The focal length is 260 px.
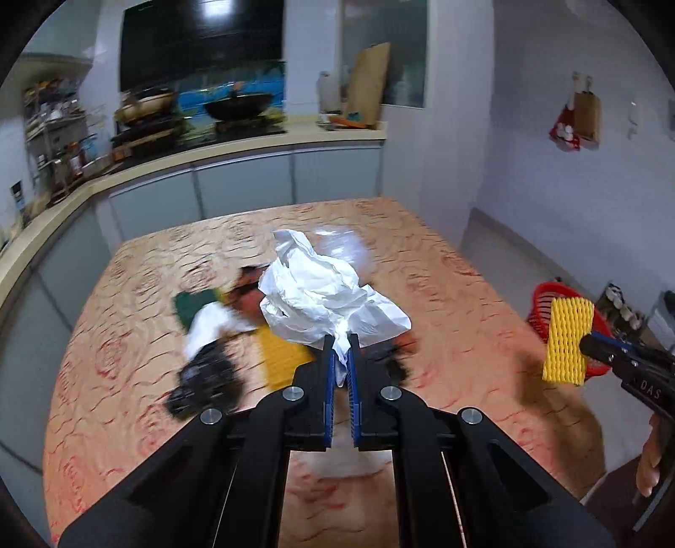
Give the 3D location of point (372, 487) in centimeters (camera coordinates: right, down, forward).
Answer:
(2.8, 16.1, 15.4)

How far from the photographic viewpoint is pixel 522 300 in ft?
4.25

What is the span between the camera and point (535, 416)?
18.4cm

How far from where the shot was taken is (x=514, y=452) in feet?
0.15

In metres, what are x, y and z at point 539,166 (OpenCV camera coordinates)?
(1.536, -0.862, 1.384)

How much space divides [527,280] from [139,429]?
1.98 meters

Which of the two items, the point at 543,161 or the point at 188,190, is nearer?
the point at 188,190

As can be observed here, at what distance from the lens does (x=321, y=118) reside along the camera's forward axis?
1.25 m

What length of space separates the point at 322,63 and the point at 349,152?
72.8 centimetres

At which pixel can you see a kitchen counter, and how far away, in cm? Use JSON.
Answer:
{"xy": [253, 146], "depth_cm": 79.3}

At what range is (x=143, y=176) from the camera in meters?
0.67

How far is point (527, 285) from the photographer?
4.603 feet

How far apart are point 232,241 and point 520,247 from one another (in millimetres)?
2189

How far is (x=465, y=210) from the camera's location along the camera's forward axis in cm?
99.9

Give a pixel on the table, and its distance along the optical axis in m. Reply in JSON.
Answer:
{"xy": [443, 274], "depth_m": 0.367}

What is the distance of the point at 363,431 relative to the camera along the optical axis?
0.211 feet

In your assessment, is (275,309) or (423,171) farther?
(423,171)

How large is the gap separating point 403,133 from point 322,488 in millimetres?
1022

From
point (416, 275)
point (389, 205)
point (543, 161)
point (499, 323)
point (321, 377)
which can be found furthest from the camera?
point (543, 161)

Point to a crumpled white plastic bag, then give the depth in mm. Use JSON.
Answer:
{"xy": [325, 295], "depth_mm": 126}
